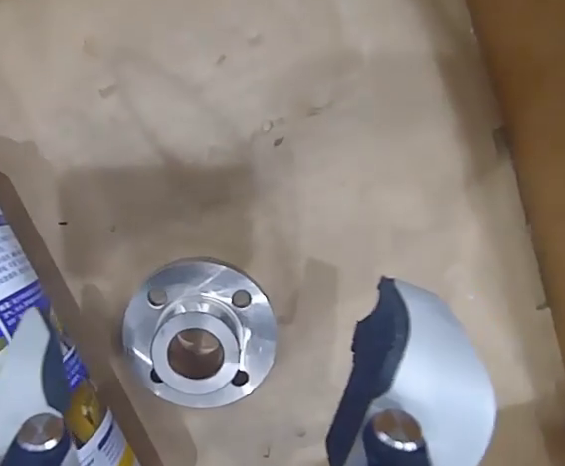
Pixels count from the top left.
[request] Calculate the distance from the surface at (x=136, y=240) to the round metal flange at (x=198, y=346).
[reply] 4.4 centimetres
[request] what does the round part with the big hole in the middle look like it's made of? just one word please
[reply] metal
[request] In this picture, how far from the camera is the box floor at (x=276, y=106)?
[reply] 16.4 centimetres
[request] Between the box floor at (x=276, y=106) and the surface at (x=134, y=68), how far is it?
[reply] 4.8 centimetres
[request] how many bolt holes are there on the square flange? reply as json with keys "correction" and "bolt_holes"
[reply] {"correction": "the flange is round, not square", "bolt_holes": 4}
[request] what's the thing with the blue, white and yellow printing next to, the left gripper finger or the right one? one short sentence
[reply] it's next to the left gripper finger.
